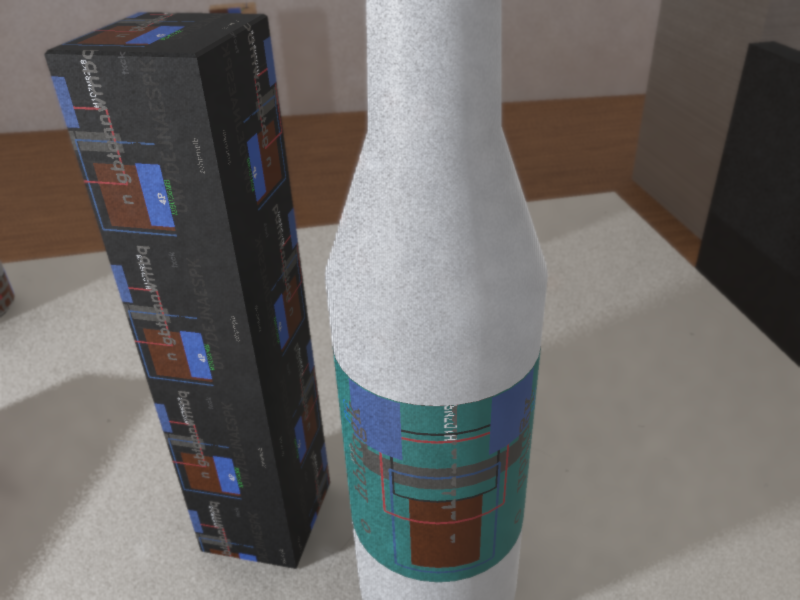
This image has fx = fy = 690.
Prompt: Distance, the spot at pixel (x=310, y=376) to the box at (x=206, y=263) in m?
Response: 0.082

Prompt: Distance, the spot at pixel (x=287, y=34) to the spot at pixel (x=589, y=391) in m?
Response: 2.374

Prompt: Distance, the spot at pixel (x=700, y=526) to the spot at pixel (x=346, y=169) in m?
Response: 1.976

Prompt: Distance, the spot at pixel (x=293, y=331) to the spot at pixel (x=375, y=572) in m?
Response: 0.085

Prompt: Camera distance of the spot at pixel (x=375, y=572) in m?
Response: 0.230

